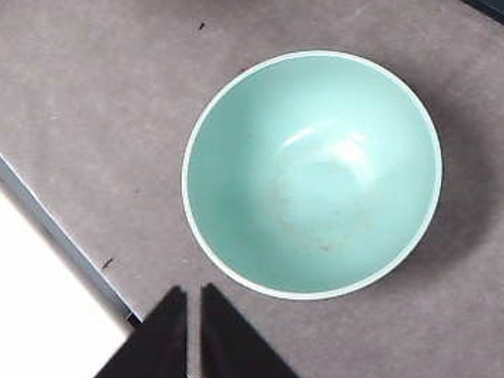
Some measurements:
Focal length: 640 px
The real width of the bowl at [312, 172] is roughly 11.7 cm.
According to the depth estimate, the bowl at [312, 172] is 34.7 cm from the camera.
